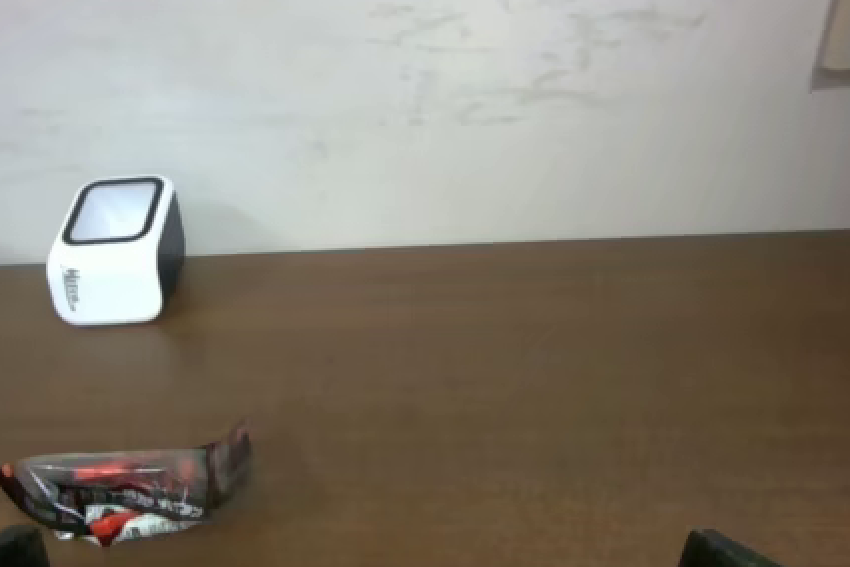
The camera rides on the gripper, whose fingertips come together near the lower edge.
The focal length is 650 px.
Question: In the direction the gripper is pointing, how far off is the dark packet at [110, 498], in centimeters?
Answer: 18 centimeters

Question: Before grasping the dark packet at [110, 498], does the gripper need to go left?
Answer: yep

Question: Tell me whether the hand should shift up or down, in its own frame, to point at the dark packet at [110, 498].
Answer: down

